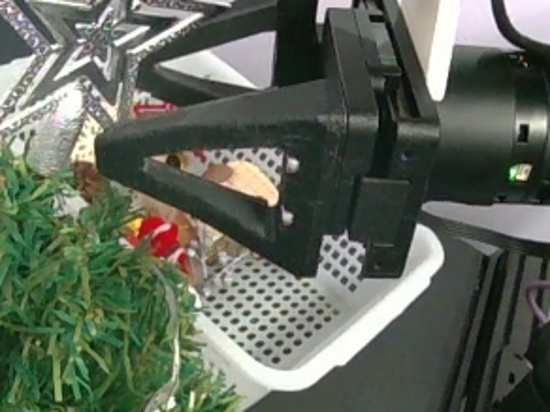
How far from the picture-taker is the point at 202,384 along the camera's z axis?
1.029 ft

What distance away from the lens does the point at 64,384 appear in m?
0.24

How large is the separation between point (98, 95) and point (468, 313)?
61.8cm

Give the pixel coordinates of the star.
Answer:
(95,34)

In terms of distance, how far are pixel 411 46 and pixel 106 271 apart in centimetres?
12.5

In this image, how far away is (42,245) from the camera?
0.739ft

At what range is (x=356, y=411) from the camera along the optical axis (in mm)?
607

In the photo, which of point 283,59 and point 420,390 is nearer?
point 283,59

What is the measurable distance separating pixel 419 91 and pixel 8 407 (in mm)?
160

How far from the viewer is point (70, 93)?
0.702ft

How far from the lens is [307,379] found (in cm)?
47.2

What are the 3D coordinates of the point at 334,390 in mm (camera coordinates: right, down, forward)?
(50, 154, 615)

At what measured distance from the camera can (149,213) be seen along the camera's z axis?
2.129ft

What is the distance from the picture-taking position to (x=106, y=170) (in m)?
0.23

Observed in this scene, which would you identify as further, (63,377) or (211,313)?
(211,313)

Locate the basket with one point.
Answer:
(328,316)

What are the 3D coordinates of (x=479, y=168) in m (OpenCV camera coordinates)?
(0.068, -0.013, 0.243)

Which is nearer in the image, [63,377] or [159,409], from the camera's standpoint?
[63,377]

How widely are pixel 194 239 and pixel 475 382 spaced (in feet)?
0.97
